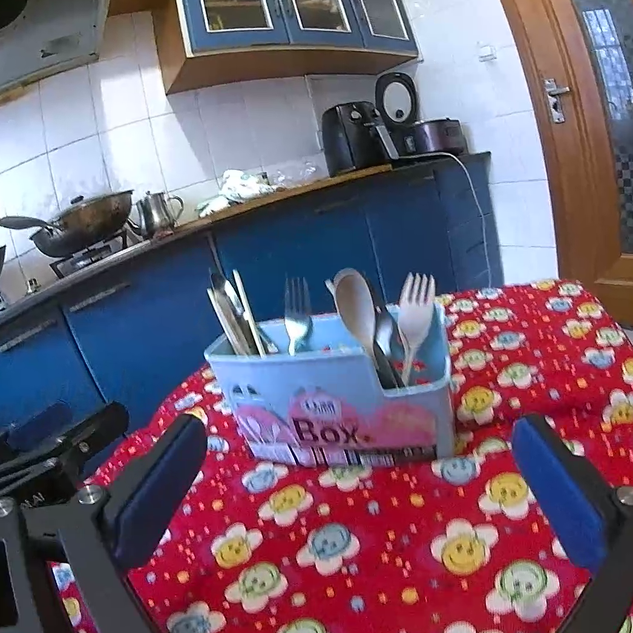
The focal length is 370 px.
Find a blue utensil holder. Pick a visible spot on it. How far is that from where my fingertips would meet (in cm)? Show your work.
Where the fingertips would meet: at (360, 412), depth ~ 12.9 cm
Blue utensil holder: at (318, 407), depth ~ 26.9 cm
Ahead = object depth - fingertip depth = 26.9 - 12.9 = 14.0 cm
Right of the fingertips ~ -3.0 cm
Down from the fingertips ~ 3.6 cm
Straight-line distance = sqrt(ahead**2 + right**2 + down**2) = sqrt(14.0**2 + (-3.0)**2 + 3.6**2) = 14.8 cm
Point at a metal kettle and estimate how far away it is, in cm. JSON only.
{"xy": [156, 218], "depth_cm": 105.1}
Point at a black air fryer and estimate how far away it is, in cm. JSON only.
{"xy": [354, 134], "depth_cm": 126.1}
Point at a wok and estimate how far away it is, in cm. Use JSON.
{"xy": [92, 221], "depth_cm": 72.9}
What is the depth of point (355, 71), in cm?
151.2
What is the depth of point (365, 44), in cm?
124.1
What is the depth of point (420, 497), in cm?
23.3
